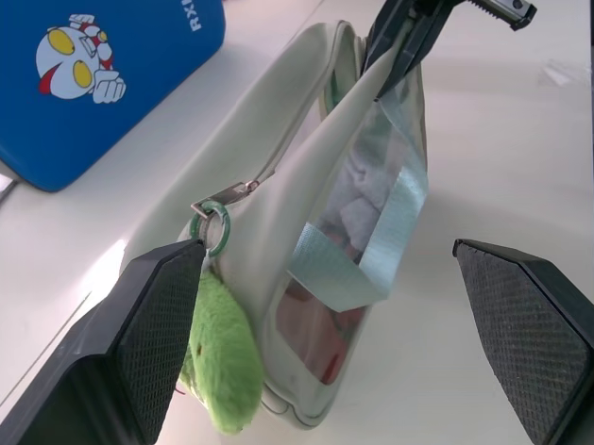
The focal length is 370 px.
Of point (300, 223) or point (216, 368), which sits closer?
point (216, 368)

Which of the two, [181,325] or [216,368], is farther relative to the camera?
[216,368]

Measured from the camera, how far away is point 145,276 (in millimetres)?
72

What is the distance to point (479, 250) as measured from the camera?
91 millimetres

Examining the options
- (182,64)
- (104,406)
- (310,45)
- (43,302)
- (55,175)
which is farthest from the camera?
(182,64)

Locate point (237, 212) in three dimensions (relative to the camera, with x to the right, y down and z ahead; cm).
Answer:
(-2.2, -0.4, 14.2)

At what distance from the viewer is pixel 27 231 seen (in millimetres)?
397

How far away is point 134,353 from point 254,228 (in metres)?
0.078

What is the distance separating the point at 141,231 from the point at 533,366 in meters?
0.139

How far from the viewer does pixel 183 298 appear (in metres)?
0.085

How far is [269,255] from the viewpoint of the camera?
132 millimetres

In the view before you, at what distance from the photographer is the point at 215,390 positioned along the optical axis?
11.0cm

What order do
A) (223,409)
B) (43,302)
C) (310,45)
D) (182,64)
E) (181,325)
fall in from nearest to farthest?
(181,325), (223,409), (310,45), (43,302), (182,64)

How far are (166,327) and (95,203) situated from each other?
388 mm

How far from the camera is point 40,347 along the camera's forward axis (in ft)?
1.004

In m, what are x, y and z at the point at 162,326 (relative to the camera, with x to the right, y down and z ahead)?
(-0.026, 0.020, 0.072)

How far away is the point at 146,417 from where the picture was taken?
0.066 meters

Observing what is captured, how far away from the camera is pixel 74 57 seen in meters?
0.389

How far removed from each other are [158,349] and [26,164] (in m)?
0.417

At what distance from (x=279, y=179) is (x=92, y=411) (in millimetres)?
101

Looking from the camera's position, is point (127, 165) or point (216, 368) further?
point (127, 165)

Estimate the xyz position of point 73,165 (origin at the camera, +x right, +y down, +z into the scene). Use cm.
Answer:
(-25.9, -6.6, 42.8)

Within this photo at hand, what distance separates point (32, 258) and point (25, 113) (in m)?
0.146
